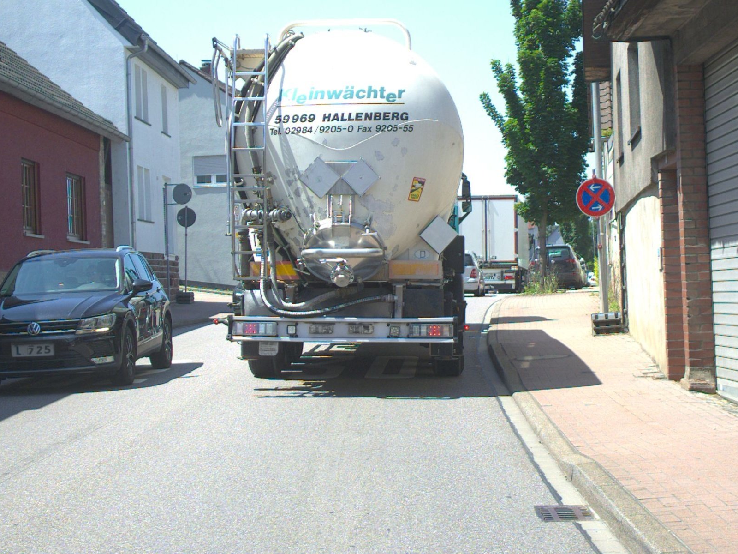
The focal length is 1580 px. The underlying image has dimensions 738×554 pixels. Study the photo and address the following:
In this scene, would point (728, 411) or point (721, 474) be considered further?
point (728, 411)

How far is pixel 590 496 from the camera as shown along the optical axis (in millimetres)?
9784

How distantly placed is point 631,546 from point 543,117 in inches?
1458

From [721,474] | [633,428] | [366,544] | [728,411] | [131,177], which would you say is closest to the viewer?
[366,544]

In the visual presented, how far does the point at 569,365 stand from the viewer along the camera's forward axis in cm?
1843

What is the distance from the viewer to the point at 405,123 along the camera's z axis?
1569 cm

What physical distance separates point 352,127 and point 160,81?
30118mm

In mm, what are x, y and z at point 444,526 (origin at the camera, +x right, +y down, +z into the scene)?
(416, 1368, 8722)

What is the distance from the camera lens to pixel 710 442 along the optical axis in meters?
11.2

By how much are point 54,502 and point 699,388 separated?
7925mm

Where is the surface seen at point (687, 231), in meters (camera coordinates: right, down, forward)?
(3.34, -0.47, 16.62)

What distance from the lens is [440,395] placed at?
1630cm

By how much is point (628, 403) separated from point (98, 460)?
5618 millimetres

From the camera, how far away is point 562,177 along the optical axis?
45.6 metres

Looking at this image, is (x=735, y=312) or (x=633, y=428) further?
(x=735, y=312)

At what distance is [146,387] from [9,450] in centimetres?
563

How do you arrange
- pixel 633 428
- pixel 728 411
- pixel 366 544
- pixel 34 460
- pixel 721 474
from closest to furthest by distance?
pixel 366 544
pixel 721 474
pixel 34 460
pixel 633 428
pixel 728 411

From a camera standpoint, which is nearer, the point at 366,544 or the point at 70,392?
the point at 366,544

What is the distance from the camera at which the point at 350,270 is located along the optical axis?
15.5 metres

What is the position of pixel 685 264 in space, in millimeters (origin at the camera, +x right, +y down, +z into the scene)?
(3317, -128, 16615)

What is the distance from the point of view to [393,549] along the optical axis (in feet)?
26.7

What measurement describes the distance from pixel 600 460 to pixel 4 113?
19.8 m

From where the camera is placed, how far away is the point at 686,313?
652 inches
